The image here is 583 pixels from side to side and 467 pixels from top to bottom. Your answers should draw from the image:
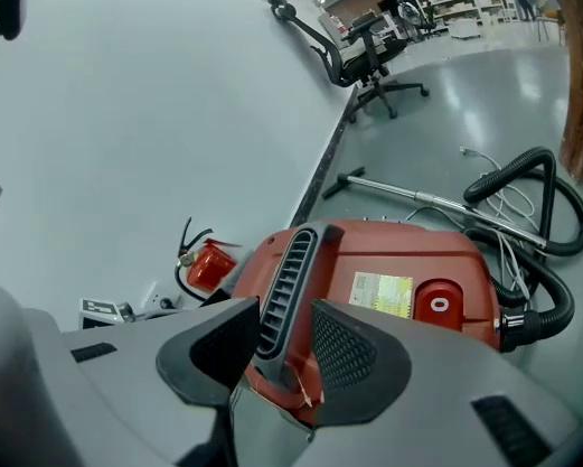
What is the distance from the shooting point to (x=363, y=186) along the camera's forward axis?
75.6 cm

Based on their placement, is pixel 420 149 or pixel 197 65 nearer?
pixel 197 65

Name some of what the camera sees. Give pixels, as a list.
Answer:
- grey carrying handle (287, 274)

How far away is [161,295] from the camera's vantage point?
0.41 meters

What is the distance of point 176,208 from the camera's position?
0.44 m

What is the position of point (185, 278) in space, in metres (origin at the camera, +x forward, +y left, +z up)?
(0.429, 0.300, -0.134)

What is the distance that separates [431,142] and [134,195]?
122.0 cm

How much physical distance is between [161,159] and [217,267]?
1.191 ft

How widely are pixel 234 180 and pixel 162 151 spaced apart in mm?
261

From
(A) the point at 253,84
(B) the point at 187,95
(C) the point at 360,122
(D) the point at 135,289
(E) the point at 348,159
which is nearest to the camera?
(D) the point at 135,289

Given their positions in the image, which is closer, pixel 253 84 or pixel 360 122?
pixel 253 84

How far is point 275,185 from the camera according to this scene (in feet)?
2.36

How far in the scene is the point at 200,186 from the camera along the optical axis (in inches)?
19.37

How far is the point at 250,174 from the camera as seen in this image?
62.3 cm

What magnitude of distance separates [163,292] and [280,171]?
650 millimetres

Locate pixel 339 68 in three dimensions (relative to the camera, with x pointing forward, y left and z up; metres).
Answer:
(0.776, -0.327, 1.045)

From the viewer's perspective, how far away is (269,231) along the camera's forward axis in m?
0.70

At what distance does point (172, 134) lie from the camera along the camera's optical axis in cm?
40.6
